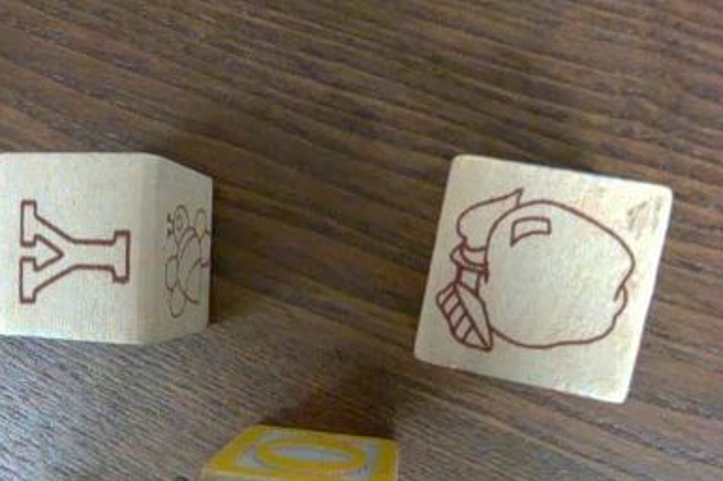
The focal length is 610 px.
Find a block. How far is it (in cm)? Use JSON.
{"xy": [551, 233], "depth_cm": 8.4}
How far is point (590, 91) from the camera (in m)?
0.11
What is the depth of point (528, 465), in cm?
11.5
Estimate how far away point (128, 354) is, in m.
0.13
